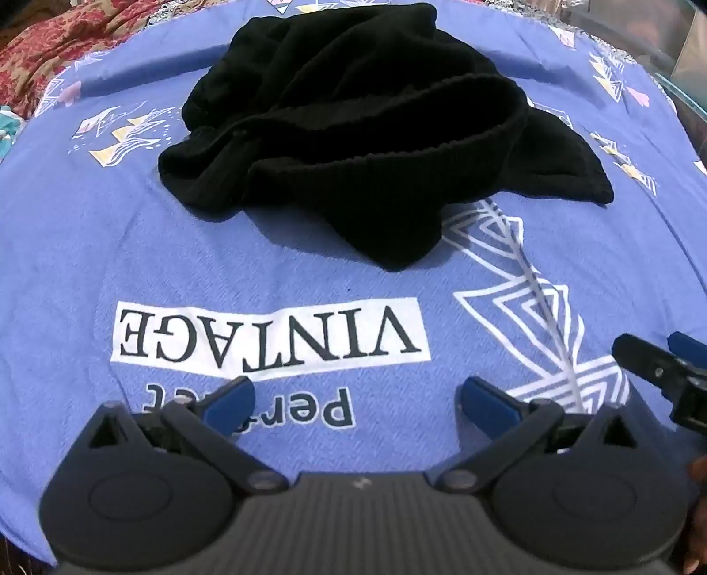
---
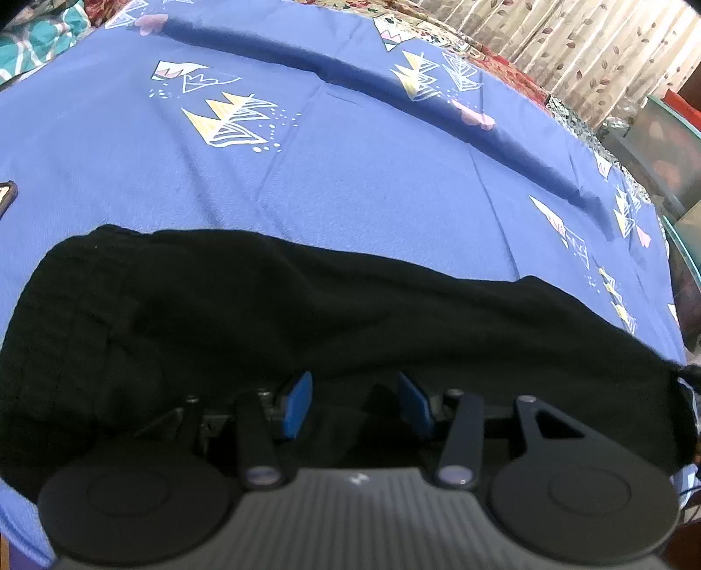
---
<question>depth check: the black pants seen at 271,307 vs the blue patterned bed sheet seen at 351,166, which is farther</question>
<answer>blue patterned bed sheet</answer>
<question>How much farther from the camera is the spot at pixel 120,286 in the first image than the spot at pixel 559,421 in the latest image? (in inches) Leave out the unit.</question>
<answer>3.0</answer>
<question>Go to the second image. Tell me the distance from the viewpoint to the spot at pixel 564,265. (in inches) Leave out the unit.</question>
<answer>14.5</answer>
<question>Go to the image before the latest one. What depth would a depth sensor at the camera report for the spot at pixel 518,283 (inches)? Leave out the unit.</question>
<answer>6.9</answer>
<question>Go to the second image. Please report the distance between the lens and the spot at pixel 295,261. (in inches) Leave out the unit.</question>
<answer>6.1</answer>
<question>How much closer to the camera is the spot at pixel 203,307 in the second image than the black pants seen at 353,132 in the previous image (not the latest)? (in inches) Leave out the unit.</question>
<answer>1.1</answer>
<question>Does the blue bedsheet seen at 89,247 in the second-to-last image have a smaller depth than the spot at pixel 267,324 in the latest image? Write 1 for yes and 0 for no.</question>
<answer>0</answer>
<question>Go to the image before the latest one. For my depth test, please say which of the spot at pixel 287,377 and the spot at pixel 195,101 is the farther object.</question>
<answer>spot at pixel 195,101</answer>
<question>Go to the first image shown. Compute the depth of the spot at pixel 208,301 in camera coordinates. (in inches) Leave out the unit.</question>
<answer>6.1</answer>
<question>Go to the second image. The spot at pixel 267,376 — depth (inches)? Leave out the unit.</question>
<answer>5.0</answer>
